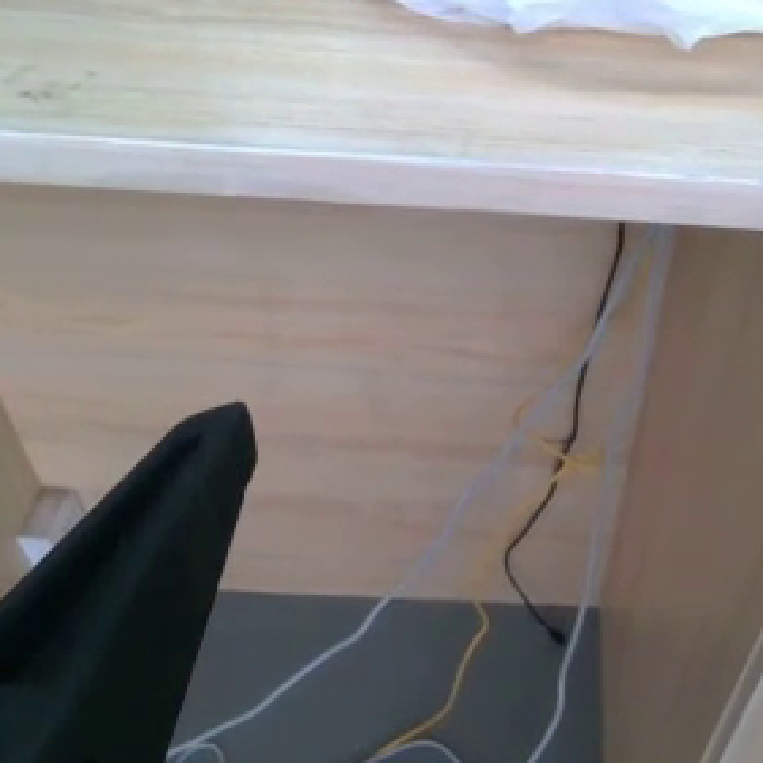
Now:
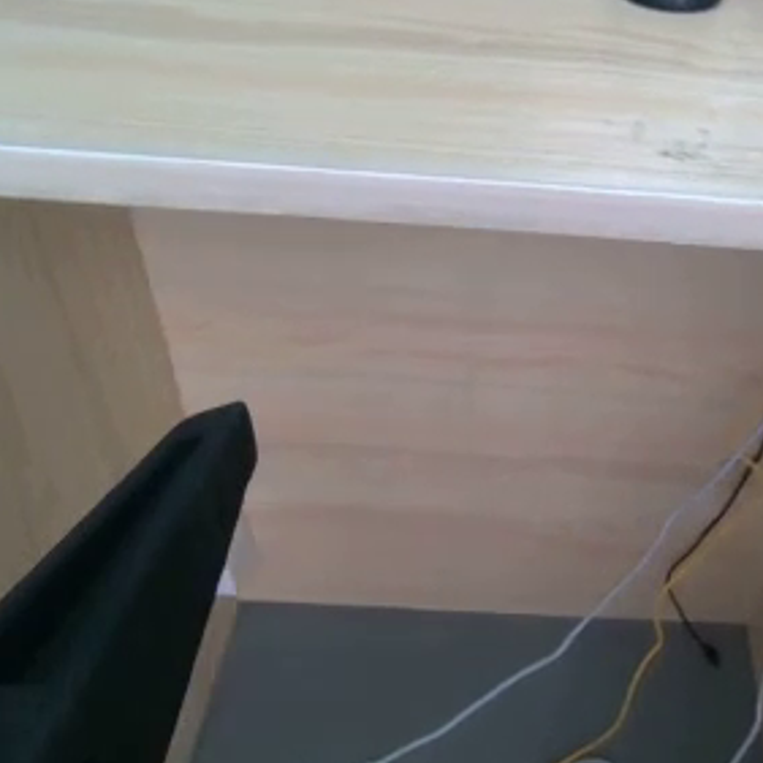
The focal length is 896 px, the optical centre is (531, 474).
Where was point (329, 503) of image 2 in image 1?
hidden
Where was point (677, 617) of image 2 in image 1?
[517, 600]
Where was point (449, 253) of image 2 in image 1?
[220, 231]
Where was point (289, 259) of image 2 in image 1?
[65, 238]
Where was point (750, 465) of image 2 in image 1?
[563, 445]
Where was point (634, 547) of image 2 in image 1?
[467, 528]
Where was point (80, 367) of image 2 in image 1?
out of view
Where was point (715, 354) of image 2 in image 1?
[504, 331]
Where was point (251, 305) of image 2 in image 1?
[39, 285]
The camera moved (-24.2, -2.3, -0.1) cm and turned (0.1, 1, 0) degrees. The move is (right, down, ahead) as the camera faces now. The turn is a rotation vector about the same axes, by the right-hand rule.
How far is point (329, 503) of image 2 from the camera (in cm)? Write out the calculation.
Match in image 1: hidden, so can't triangulate
Depth: about 114.8 cm
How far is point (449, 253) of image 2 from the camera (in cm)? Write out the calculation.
Match in image 1: (220, 231)
Lens distortion: small
Corrected for the turn = (220, 231) rotated by (-0.1, -1, 0) degrees = (203, 231)
Parallax in x = 203 - 449 = -246 px
Pixels from centre = 203 - 531 = -328 px
Depth = (focal length * move right - pixels from centre * move ahead) / parallax = (896 * (-24.2) - (-328) * (-0.1)) / (-246) = (-21683.2 - 32.8) / (-246) = -21716 / (-246) = 88.3 cm
